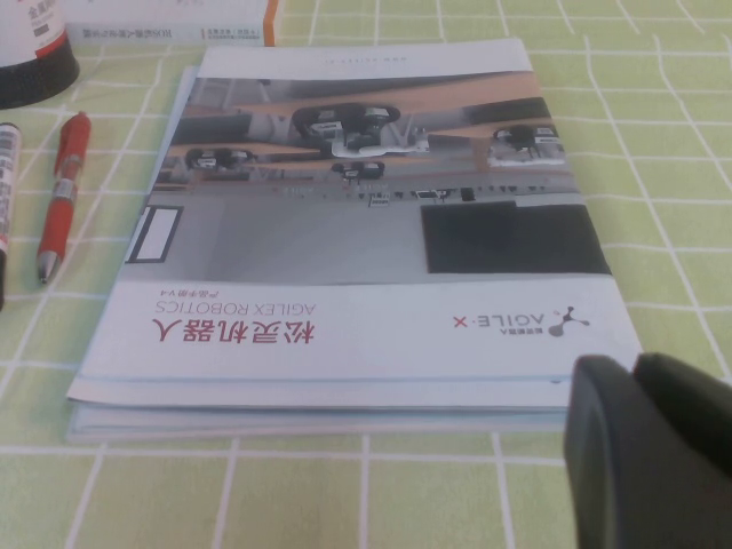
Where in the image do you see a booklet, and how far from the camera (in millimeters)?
(366, 219), 328 millimeters

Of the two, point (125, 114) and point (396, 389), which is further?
point (125, 114)

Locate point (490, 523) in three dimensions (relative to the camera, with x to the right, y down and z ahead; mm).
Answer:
(44, 79, 228)

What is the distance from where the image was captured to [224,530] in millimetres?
228

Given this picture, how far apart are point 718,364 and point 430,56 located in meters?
0.267

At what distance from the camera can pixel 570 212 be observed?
1.073ft

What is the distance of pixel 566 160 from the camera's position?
0.358 m

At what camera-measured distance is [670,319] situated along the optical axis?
0.294 meters

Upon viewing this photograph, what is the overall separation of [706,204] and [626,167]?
0.150 ft

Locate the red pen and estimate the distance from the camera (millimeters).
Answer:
(63,189), 352 millimeters

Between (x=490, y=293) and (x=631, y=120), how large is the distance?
19.1 cm

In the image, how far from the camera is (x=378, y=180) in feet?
1.153

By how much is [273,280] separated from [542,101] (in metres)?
0.205

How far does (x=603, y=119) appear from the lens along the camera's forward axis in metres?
0.414

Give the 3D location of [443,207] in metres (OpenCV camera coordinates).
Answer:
(0.042, -0.036, 0.333)

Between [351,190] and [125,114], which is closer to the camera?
[351,190]

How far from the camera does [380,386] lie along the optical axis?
261mm

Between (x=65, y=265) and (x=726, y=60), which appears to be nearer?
(x=65, y=265)

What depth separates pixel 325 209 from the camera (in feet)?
1.095

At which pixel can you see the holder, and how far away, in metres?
[34,63], 0.425 metres
